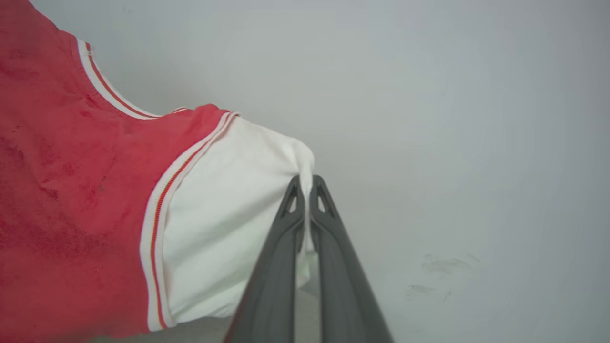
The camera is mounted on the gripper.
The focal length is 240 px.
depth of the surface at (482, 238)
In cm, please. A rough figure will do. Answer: ~41 cm
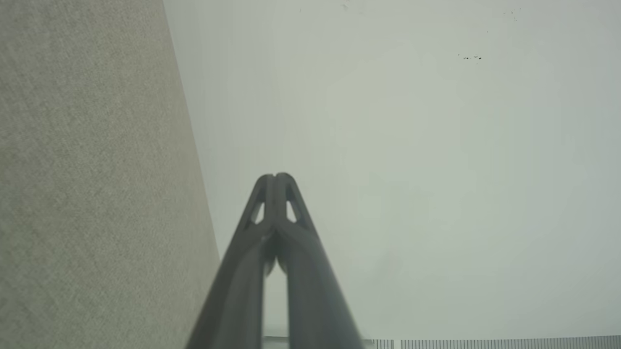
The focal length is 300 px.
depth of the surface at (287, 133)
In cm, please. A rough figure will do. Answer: ~67 cm
